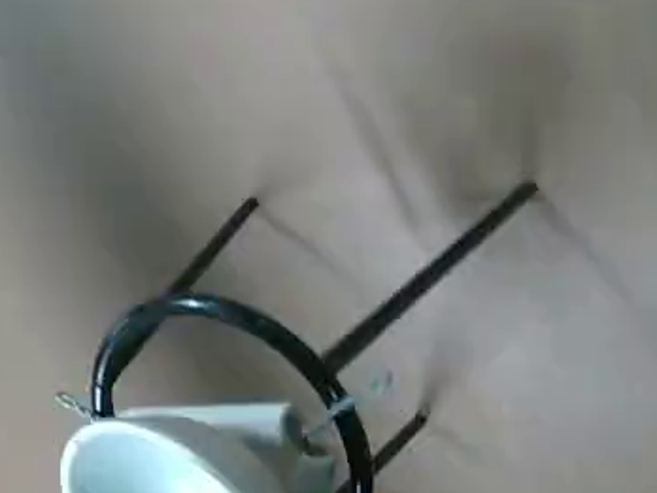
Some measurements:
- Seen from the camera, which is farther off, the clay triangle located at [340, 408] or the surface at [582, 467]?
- The surface at [582, 467].
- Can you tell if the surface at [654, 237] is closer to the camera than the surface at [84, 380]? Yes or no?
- Yes.
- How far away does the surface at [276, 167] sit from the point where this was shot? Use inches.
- 11.5 inches.
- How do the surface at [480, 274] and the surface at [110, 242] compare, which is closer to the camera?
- The surface at [480, 274].
